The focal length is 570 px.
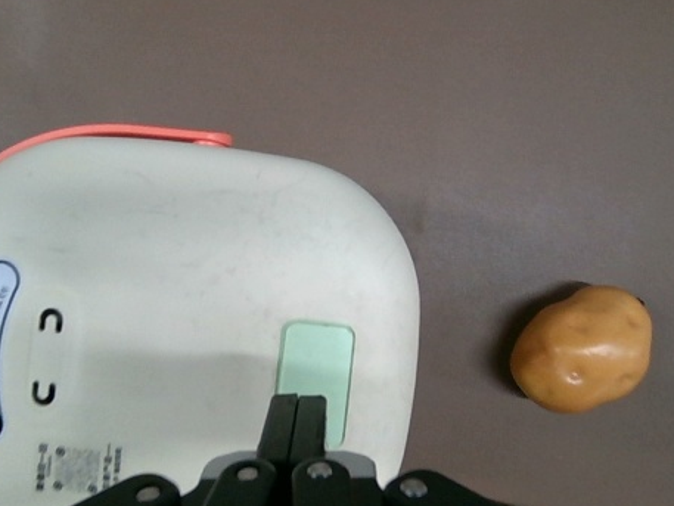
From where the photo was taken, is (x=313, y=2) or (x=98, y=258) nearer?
(x=98, y=258)

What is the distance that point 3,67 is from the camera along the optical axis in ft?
1.243

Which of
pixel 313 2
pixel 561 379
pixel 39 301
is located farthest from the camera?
pixel 313 2

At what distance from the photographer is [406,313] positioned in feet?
0.693

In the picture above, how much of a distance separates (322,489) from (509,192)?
0.316m

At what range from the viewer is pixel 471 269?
38.7 cm

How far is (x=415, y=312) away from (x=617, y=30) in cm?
29.2

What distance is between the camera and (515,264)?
387 mm

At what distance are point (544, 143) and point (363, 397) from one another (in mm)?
257

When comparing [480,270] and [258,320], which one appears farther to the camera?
[480,270]

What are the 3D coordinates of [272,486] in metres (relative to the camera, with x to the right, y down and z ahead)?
(-0.012, 0.045, 0.111)

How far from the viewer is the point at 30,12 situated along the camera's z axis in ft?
1.237

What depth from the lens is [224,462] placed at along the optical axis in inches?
4.95

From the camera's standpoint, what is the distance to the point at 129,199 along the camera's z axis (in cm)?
20.3

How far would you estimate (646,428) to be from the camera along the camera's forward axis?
0.392 meters

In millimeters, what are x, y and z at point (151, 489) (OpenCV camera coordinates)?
(-34, 44, 108)

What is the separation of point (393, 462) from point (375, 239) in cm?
8.2

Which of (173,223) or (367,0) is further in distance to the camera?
(367,0)

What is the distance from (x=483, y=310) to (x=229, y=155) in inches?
9.22

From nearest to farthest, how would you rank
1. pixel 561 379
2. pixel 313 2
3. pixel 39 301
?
pixel 39 301 < pixel 561 379 < pixel 313 2

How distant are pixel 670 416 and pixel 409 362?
27.9 cm

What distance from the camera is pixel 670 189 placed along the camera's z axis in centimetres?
38.6

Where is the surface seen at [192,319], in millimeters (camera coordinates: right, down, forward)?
(-50, 23, 200)
